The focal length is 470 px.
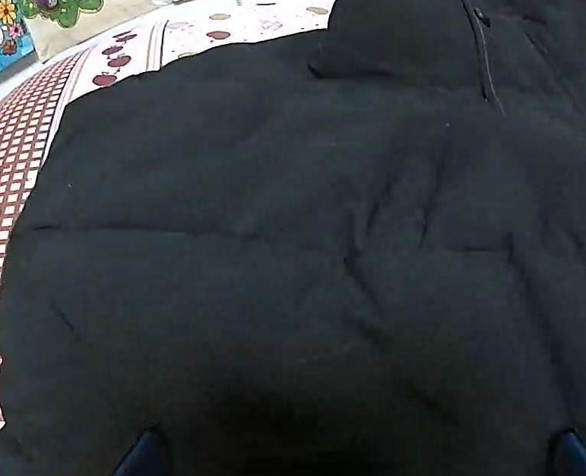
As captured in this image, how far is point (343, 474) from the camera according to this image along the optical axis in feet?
0.316

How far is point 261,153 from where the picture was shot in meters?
0.195

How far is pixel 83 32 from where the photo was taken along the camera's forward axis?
21.54 inches

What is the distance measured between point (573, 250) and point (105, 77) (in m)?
0.314

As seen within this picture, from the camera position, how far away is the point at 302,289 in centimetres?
13.8

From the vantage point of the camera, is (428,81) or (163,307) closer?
(163,307)

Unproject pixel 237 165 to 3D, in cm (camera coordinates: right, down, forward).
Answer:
(-2.3, -3.0, 18.9)

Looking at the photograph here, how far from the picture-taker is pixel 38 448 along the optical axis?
0.356 feet

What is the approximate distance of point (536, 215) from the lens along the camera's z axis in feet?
0.505

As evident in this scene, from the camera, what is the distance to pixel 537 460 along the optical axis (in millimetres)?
89

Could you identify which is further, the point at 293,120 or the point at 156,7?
the point at 156,7

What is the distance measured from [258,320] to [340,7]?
0.210 metres

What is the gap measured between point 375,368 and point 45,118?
275mm

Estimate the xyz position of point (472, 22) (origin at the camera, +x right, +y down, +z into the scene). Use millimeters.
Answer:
(106, -139, 256)

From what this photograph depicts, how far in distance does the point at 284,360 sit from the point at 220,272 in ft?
0.129

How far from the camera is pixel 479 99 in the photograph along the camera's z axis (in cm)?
23.4

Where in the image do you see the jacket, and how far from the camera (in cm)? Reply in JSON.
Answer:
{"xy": [444, 242], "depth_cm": 15.0}

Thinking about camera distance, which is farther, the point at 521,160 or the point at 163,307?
the point at 521,160
